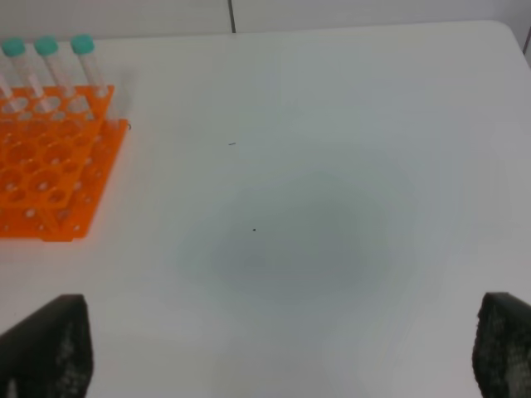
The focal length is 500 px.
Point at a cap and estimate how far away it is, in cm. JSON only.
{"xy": [81, 43], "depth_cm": 41.3}
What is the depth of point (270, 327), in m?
0.34
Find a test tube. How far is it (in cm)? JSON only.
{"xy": [46, 47], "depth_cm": 41.2}
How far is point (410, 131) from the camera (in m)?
0.47
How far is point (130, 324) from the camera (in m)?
0.34
